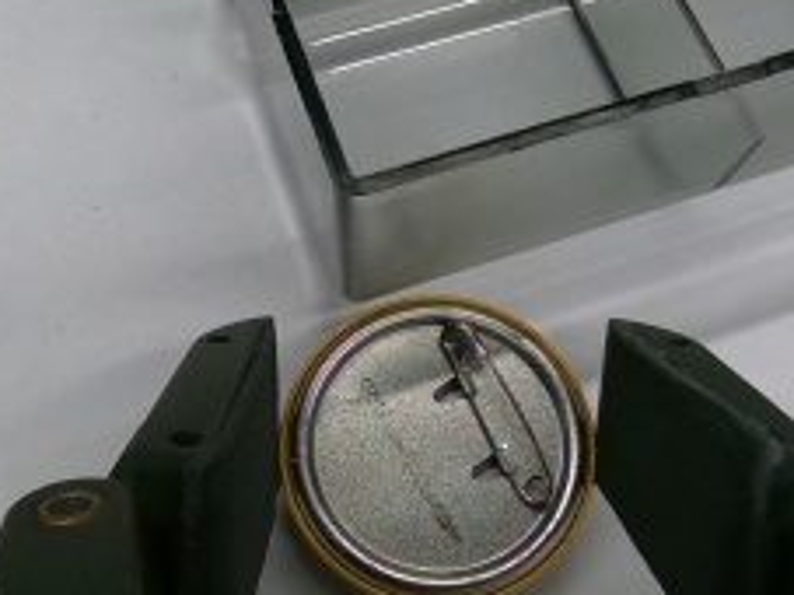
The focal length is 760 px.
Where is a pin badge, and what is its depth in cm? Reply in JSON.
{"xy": [435, 460], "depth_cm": 9.8}
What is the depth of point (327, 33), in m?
0.139
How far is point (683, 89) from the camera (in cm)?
8.7
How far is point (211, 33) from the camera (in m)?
0.141
